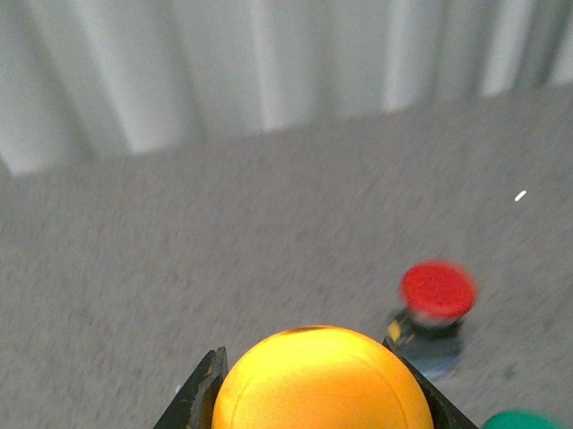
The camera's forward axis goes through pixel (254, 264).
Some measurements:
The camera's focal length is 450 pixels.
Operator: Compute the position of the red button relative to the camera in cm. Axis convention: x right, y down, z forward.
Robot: (9.5, 1.1, 23.1)
